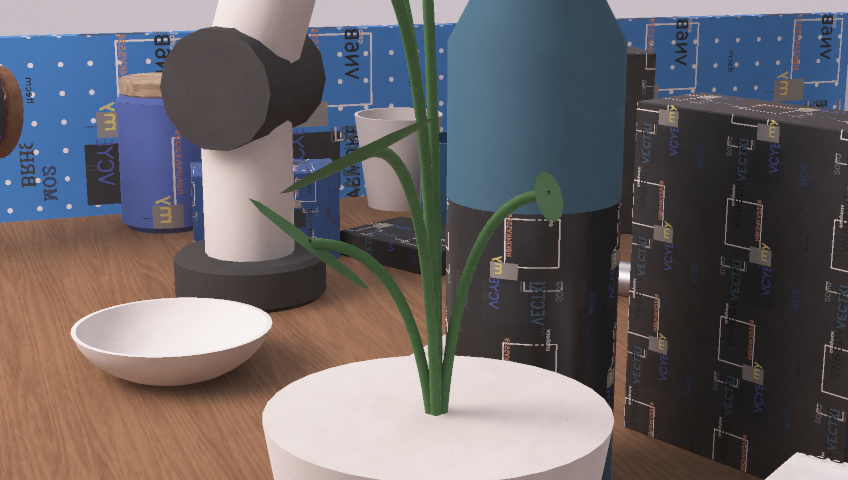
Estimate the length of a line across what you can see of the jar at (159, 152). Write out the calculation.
True size ≈ 14.8 cm
Edge pixels: (155, 72), (164, 232)
Size in the image = sqrt((164 - 155)^2 + (232 - 72)^2) = 160 px
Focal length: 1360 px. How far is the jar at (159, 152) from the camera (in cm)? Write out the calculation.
Depth = focal length * true size / size in the image = 1360 * 14.8 / 160 = 125.8 cm
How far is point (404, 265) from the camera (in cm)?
113.8
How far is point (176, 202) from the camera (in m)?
1.256
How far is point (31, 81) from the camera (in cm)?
136.0
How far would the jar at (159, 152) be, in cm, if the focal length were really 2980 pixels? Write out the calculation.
Depth = focal length * true size / size in the image = 2980 * 14.8 / 160 = 275.6 cm
